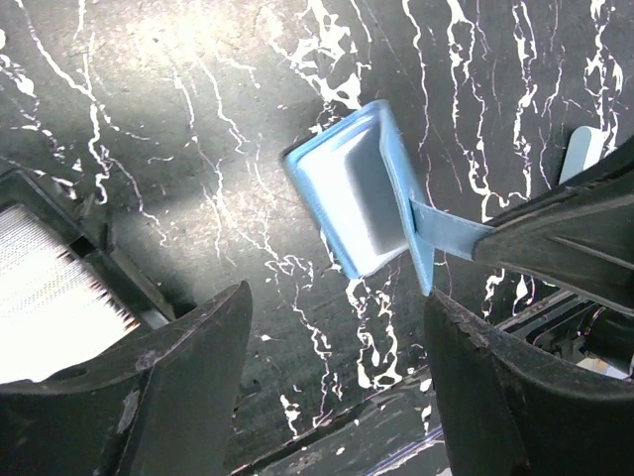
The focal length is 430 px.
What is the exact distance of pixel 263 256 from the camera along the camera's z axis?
0.28 m

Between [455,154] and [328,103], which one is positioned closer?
[328,103]

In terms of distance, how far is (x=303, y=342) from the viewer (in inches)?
12.40

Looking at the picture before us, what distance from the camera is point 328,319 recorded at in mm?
319

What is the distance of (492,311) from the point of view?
392mm

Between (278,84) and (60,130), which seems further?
(278,84)

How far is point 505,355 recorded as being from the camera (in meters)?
0.08

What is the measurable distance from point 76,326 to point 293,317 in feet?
0.47

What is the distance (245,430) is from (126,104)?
0.23 meters

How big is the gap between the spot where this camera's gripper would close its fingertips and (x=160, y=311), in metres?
0.09

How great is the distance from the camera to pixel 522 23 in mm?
317

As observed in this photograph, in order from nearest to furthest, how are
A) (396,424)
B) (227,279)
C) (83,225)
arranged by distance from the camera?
1. (83,225)
2. (227,279)
3. (396,424)

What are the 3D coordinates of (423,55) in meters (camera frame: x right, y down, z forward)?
(0.073, -0.126, 0.291)

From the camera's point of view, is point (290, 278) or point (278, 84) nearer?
point (278, 84)

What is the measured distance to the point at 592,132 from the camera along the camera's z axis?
0.35 m

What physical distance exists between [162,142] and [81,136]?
3.9 cm

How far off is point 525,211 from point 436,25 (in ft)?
0.52

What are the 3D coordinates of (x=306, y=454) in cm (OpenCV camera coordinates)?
(-0.8, 17.8, 34.9)

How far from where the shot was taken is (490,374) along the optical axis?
0.08 m

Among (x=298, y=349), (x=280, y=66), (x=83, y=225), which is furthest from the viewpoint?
(x=298, y=349)

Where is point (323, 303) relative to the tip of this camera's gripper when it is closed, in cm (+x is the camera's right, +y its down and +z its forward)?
(-0.1, 2.9, 16.4)

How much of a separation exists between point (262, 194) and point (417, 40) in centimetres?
14.8

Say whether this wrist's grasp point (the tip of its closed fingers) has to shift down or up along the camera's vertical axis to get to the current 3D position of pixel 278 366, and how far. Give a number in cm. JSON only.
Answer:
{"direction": "down", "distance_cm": 7.4}

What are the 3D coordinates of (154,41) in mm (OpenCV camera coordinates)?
(-84, -102, 227)

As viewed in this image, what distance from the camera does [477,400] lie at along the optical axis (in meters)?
0.09

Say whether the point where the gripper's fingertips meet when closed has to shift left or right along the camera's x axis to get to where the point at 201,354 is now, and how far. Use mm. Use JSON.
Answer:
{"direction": "left", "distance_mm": 32}

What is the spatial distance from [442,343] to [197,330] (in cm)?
6.5
